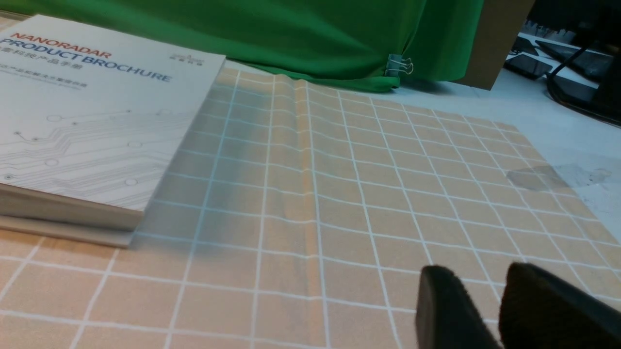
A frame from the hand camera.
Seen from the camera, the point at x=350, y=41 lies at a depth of 54 cm.
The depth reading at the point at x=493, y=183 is 41 cm.
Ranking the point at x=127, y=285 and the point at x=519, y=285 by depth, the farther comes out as the point at x=127, y=285.
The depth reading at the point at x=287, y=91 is 50 cm.
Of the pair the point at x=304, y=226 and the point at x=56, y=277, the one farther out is the point at x=304, y=226.
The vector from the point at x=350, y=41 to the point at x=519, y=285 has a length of 48 cm.
